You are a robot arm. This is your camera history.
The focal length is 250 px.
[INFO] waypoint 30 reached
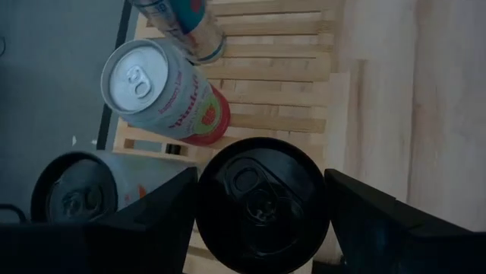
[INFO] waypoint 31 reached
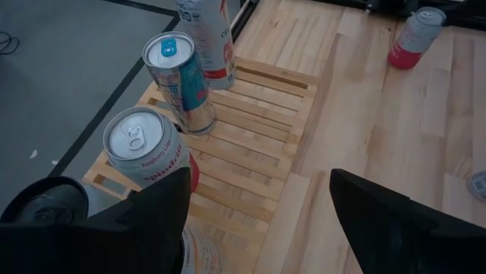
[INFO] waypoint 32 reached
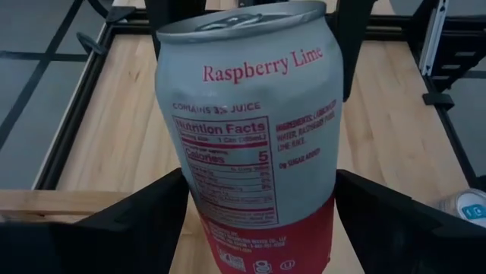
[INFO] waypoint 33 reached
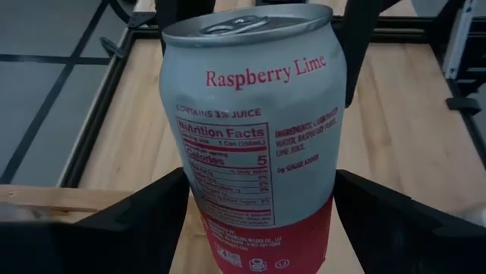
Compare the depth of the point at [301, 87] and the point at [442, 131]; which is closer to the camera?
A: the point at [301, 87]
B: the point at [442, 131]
A
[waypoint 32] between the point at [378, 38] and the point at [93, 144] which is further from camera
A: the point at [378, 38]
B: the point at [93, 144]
A
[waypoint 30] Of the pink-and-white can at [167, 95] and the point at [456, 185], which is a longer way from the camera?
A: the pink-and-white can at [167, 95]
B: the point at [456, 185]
B
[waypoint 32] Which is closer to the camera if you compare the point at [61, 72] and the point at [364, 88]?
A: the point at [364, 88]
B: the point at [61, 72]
A
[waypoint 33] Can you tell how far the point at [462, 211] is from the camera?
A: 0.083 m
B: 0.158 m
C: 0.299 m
C
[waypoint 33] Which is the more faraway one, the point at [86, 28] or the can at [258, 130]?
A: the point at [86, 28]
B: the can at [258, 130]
A
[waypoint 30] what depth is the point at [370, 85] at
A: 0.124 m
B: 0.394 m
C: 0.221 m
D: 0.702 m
B
